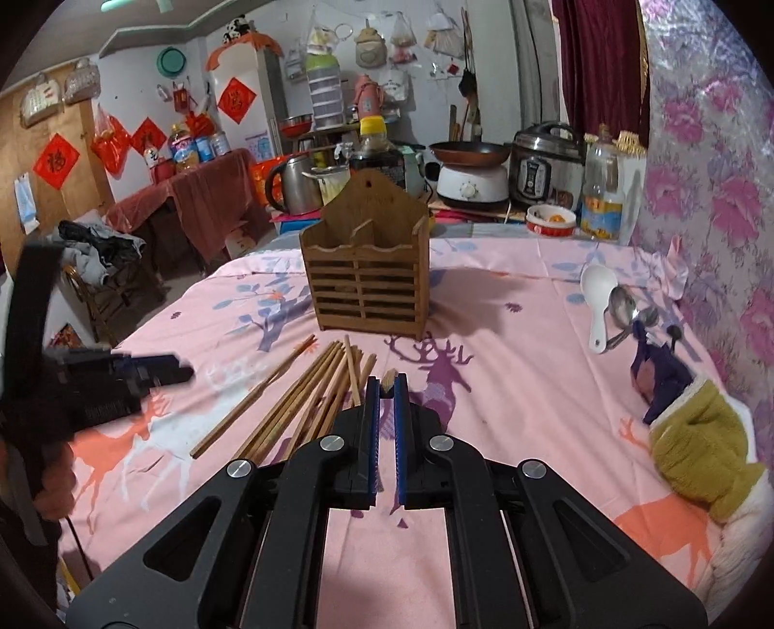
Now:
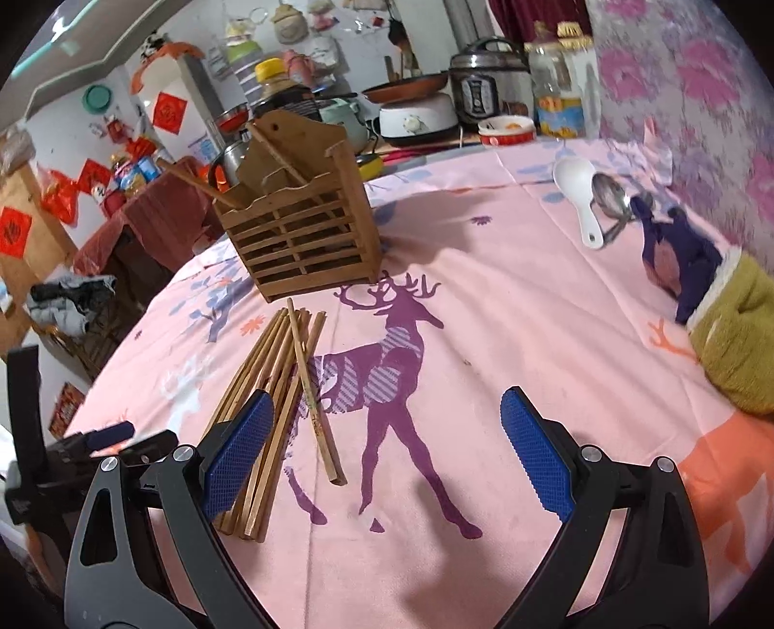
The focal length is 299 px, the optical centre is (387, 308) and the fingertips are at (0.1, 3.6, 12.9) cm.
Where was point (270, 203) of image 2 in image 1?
[354, 254]
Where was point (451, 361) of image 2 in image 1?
[472, 417]
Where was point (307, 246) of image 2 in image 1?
[373, 297]
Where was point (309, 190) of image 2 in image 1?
[391, 255]
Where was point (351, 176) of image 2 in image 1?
[425, 251]
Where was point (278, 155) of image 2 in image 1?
[364, 208]
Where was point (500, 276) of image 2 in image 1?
[520, 360]
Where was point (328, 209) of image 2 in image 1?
[401, 274]
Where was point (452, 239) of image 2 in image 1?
[488, 319]
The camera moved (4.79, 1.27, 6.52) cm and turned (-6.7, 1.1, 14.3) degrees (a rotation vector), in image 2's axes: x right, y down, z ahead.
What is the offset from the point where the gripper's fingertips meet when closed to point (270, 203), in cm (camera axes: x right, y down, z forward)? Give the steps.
Same point in image 1: (354, 254)
Lens distortion: too large to triangulate
Estimated depth ≈ 25.3 cm
Right of the camera ≈ -11.0 cm
Down from the camera ≈ -9.9 cm
From the fingertips = (right, down, depth) - fingertips = (-11.0, -9.9, 25.3) - (0.1, 3.6, 12.9) = (-11.1, -13.5, 12.4) cm
Between the fingers? no
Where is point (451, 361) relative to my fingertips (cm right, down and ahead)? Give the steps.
Same point in image 1: (472, 417)
Lens distortion: too large to triangulate
Estimated depth ≈ 19.1 cm
Right of the camera = (x - centre x) · depth / focal length = (451 - 387) · 19.1 / 299 = 4.1 cm
Down from the camera = (y - centre y) · depth / focal length = (361 - 308) · 19.1 / 299 = 3.4 cm
From the fingertips = (right, down, depth) - fingertips = (4.1, 3.4, 19.1) - (0.1, 3.6, 12.9) = (4.0, -0.2, 6.2) cm
Between the fingers? no
